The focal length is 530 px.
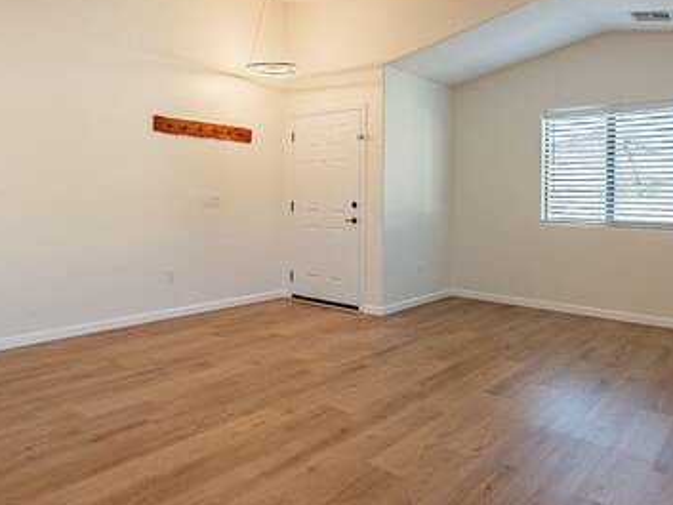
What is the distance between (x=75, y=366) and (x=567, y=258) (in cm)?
517

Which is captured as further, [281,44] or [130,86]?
[281,44]

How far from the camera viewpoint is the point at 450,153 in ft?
22.9

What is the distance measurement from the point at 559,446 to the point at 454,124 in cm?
476

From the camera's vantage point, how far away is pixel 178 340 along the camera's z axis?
4.47 meters

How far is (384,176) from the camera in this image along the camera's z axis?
18.6 ft

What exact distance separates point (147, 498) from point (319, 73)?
4.82 m

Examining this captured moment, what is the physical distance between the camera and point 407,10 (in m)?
5.13

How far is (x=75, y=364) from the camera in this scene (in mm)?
3716

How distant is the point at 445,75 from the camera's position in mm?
6310

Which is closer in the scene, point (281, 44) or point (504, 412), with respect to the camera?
point (504, 412)

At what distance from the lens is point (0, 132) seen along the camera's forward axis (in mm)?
3747

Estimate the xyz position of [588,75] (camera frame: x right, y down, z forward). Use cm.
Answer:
(267, -194, 599)

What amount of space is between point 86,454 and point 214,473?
0.64 m

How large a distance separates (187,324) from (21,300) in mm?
1494

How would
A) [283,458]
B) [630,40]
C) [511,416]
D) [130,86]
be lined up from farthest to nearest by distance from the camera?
[630,40]
[130,86]
[511,416]
[283,458]

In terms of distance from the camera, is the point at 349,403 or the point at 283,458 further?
the point at 349,403

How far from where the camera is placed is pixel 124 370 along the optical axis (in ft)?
12.0

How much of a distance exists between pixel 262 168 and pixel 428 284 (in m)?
2.44

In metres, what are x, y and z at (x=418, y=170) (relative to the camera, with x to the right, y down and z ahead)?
(0.92, -0.98, 6.31)

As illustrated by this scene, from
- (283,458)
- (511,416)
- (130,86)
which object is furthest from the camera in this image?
(130,86)

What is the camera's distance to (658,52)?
5.62 metres

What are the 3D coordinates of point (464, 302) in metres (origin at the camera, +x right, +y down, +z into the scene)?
(1.48, 0.56, 6.76)
